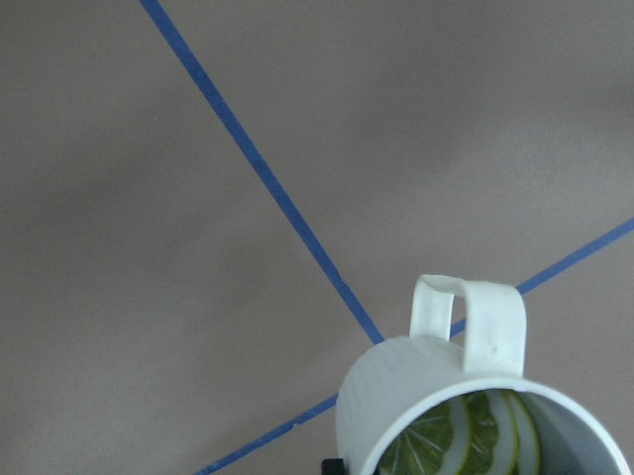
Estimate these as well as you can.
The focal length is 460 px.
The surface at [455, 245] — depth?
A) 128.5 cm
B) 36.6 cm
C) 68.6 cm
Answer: B)
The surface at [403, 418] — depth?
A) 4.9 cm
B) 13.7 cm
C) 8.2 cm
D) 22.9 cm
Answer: B)
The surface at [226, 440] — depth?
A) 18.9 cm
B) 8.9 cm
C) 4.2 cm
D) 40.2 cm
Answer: D)
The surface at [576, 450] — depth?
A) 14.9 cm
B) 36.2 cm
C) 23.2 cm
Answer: A)
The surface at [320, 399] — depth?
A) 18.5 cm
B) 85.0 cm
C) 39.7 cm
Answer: C)
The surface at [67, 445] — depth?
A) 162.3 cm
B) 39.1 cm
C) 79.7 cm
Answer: B)
